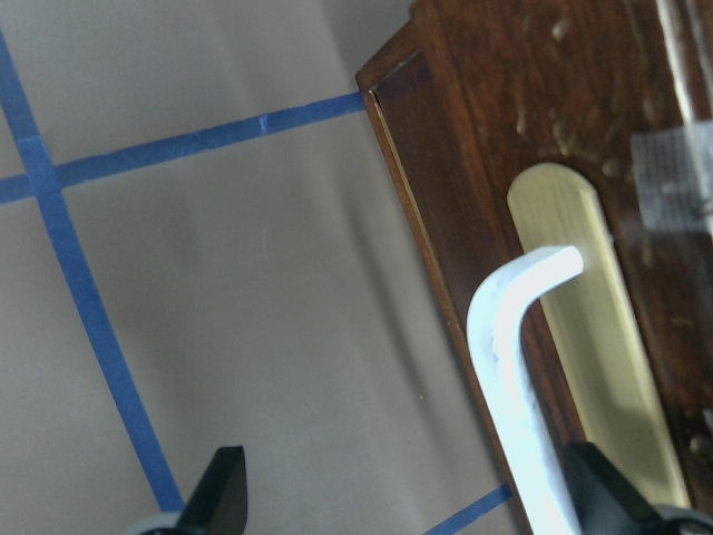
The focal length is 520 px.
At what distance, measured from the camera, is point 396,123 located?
0.254m

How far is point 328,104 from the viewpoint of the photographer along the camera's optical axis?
0.267 meters

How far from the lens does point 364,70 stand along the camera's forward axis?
0.852 feet

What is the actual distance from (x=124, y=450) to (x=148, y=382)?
3.2 cm

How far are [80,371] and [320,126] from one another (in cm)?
16.1

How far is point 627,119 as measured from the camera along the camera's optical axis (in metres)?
0.125

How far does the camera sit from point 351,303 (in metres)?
0.271

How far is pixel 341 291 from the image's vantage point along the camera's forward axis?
26.9 centimetres

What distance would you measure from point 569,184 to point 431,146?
101mm

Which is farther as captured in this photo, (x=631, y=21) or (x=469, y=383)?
(x=469, y=383)

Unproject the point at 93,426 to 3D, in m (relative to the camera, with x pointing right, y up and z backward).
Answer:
(-0.118, -0.069, -0.228)

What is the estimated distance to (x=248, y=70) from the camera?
25.3cm

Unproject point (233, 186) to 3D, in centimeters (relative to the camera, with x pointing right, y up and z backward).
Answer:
(-6.1, 4.0, -25.0)

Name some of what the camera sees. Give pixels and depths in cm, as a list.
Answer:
- whitish handle (507, 368): 13.3 cm

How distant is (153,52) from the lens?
237mm

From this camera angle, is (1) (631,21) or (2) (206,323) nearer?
(1) (631,21)

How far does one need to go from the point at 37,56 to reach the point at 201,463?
0.195m

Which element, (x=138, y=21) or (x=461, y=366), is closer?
(x=138, y=21)
